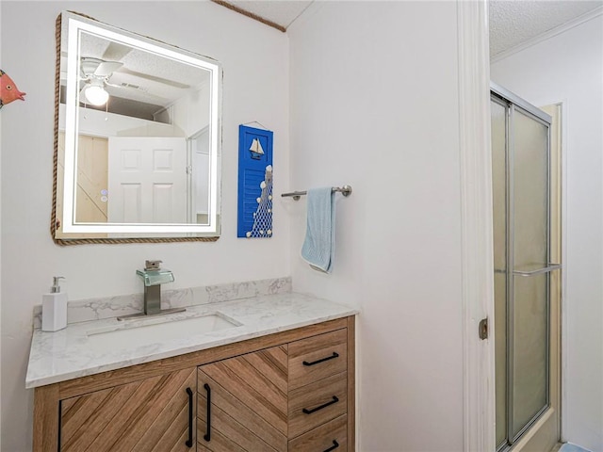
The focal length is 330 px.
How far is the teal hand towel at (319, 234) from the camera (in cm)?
150.8
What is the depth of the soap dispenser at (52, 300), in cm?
114.7
